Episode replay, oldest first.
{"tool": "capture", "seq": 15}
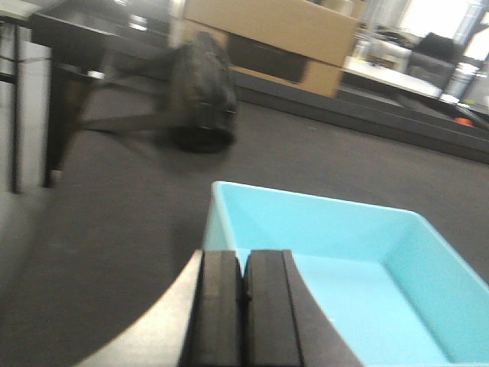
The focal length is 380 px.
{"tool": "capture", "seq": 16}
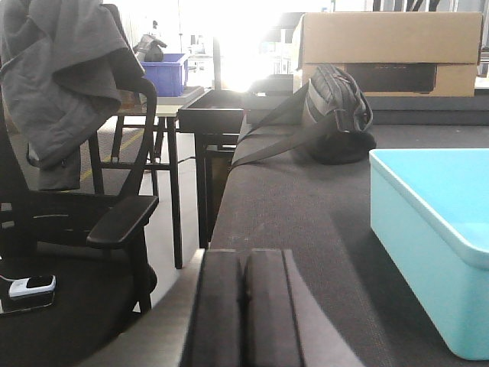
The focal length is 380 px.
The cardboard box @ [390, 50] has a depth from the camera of 106.3 cm.
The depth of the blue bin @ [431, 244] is 30.3 cm.
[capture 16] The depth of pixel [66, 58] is 98.0 cm.
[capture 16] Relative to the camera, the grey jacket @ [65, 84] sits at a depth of 100.5 cm.
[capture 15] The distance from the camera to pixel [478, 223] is 78.9 cm.
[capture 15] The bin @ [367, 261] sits 54.9 cm from the camera.
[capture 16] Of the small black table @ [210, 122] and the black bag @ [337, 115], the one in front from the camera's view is the black bag.
